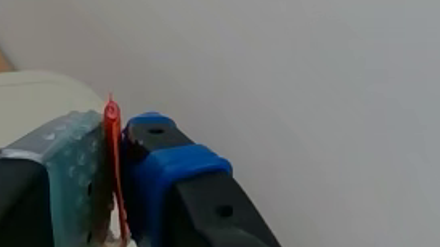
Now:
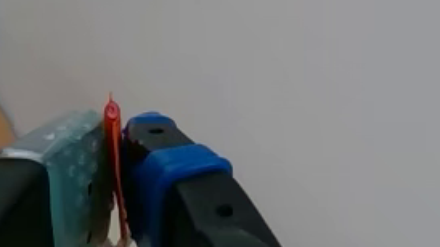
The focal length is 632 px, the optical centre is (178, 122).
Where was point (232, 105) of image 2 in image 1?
[221, 13]
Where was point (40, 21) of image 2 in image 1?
out of view
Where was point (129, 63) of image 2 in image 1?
out of view
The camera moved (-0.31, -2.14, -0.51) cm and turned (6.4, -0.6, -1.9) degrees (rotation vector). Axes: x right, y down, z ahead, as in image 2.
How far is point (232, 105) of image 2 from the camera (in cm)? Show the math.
In image 1: (221, 13)
Lens distortion: small
With the camera's turn undone = (221, 13) rotated by (-6.4, 0.6, 1.9) degrees = (229, 86)
Shift in y = 86 - 105 = -19 px
Pixels from centre = 86 - 122 = -36 px
Depth = (focal length * move down - pixels from centre * move ahead) / shift = (632 * (-2.14) - (-36) * (-0.51)) / (-19) = (-1352.48 - 18.36) / (-19) = -1370.84 / (-19) = 72.1 cm
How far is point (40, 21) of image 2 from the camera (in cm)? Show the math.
In image 1: out of view, so can't triangulate
Estimated depth: about 95.0 cm
